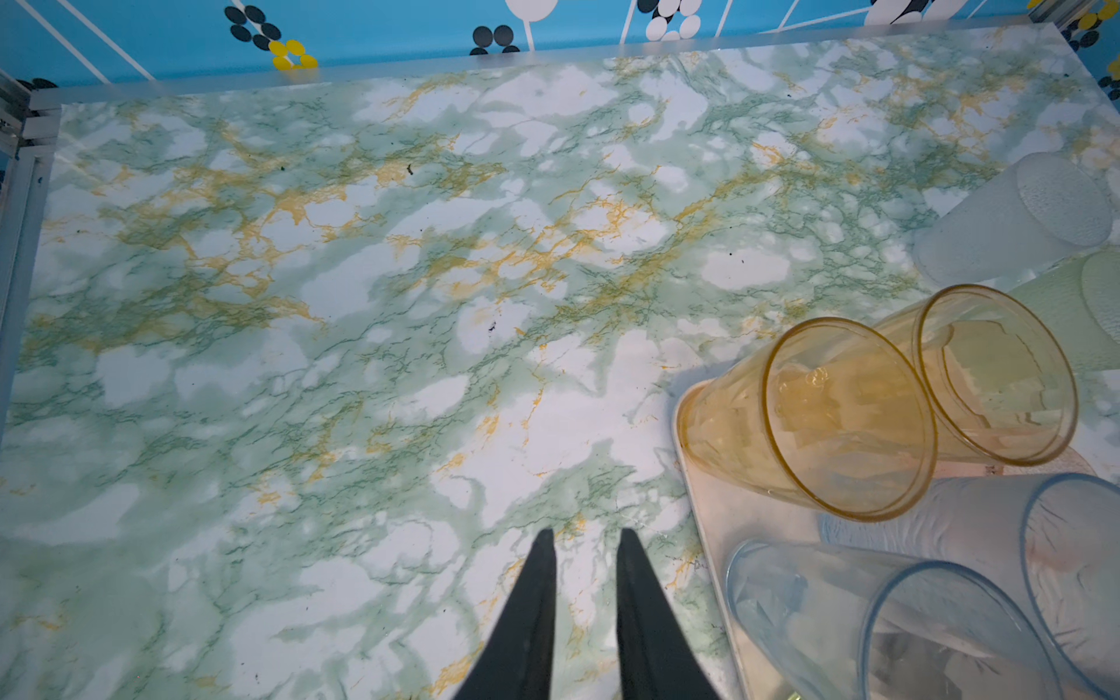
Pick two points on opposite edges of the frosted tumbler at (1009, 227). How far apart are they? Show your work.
Real size ≈ 7.0 cm
Endpoints: (992, 179), (1024, 267)
Size in the image = √((1024 - 992)² + (267 - 179)²) = 94 px
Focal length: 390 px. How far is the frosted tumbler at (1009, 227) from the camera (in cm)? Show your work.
Distance = focal length × real size / size in the image = 390 × 7.0 / 94 = 29.0 cm
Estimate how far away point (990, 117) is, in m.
0.45
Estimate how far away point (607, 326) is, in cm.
32.6
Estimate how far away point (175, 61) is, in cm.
36.2
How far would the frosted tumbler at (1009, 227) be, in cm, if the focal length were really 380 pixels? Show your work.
Distance = focal length × real size / size in the image = 380 × 7.0 / 94 = 28.3 cm
